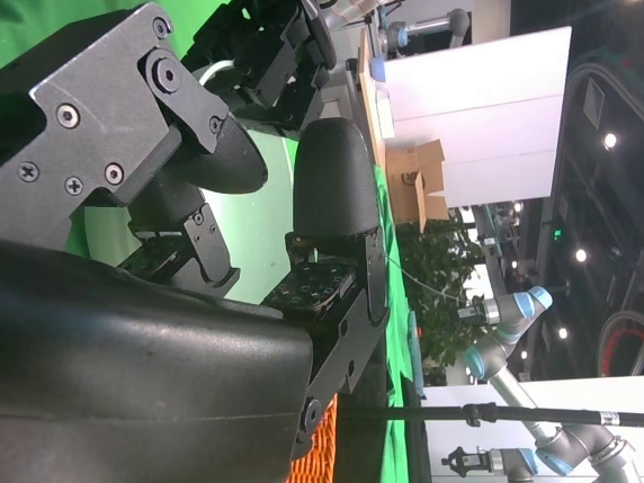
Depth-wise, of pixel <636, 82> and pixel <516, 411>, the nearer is pixel <516, 411>.
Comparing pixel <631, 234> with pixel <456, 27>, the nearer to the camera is pixel <456, 27>.
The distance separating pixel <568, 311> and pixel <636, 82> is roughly 2.5 metres.
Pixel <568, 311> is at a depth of 4.7 metres.
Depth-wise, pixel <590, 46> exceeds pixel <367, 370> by 2.7 metres.
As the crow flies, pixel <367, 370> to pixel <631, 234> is 3.7 metres.
